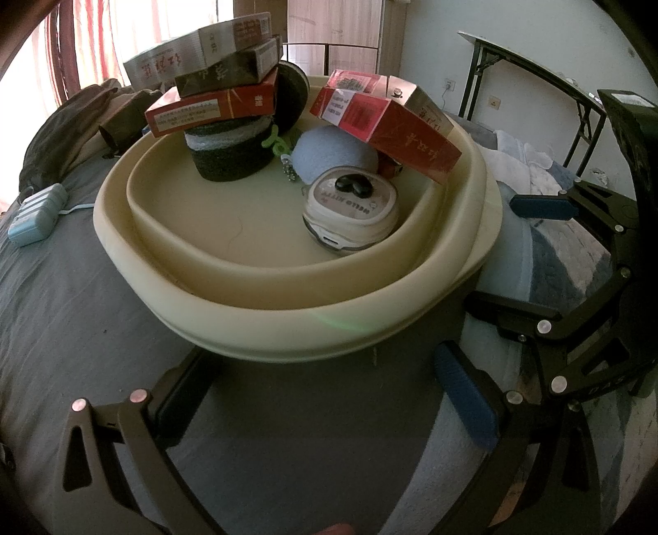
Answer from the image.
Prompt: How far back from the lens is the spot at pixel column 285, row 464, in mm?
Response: 89 mm

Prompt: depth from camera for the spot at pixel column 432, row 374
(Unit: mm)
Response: 114 mm

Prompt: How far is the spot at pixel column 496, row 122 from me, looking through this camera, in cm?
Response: 144.8 cm

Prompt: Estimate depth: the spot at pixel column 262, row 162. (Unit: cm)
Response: 17.4 cm

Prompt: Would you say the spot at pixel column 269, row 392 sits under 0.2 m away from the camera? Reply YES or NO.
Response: YES

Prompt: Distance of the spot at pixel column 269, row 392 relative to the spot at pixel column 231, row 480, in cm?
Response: 5.1 cm

